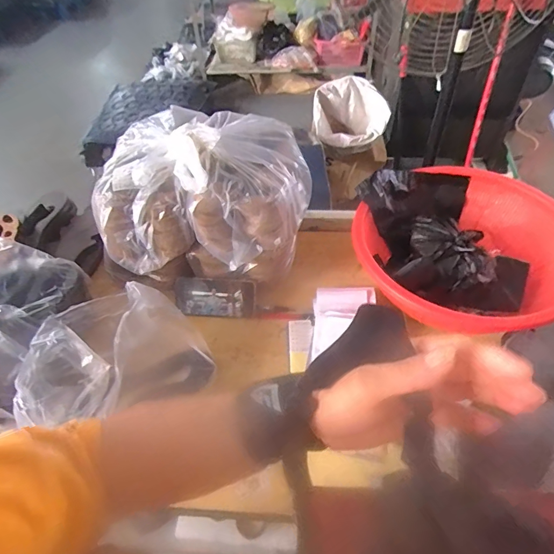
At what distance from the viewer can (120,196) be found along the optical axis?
696 millimetres

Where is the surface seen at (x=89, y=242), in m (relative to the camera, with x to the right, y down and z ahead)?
(-0.432, -0.079, 0.907)

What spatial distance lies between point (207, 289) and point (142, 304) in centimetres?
16.2

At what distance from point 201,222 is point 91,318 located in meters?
0.248

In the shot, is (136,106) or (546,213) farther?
(136,106)

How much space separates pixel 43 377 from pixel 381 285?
0.635m

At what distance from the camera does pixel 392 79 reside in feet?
7.227

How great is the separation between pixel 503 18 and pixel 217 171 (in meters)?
1.414

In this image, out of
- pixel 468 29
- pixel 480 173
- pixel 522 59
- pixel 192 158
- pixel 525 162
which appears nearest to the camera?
pixel 192 158

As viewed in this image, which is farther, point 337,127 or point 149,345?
point 337,127

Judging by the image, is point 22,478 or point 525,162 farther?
point 525,162

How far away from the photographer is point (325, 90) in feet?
6.272

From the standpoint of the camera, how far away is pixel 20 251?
0.712 meters

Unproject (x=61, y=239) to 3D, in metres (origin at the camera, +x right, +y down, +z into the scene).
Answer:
(-0.497, -0.087, 0.906)

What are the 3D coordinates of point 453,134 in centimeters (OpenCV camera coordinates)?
(91.3, -73.8, 204.0)

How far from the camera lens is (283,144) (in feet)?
2.552

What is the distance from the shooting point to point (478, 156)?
2.244m

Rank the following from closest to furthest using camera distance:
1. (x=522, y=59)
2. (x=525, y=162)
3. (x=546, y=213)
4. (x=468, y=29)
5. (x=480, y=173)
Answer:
(x=546, y=213), (x=480, y=173), (x=468, y=29), (x=522, y=59), (x=525, y=162)

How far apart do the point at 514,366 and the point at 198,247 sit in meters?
0.639

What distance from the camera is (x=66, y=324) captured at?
24.65 inches

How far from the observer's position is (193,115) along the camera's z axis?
2.656 ft

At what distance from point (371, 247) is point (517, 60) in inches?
63.85

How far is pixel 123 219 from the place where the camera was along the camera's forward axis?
28.08 inches
